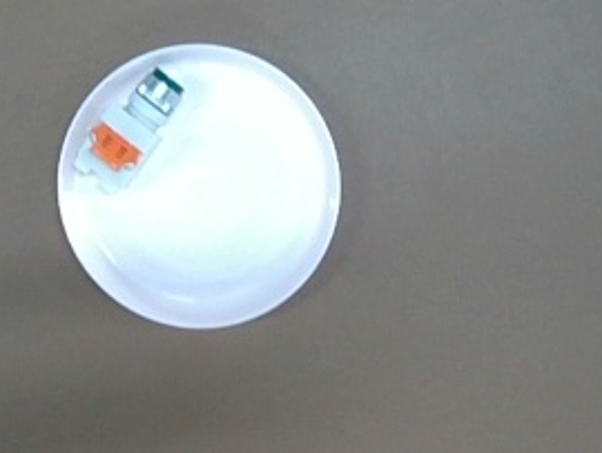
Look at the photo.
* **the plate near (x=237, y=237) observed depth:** 577mm.
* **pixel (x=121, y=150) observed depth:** 546mm.
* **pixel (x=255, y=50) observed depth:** 573mm.
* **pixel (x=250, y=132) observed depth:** 574mm.
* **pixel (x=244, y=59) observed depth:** 562mm.
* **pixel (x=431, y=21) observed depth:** 575mm.
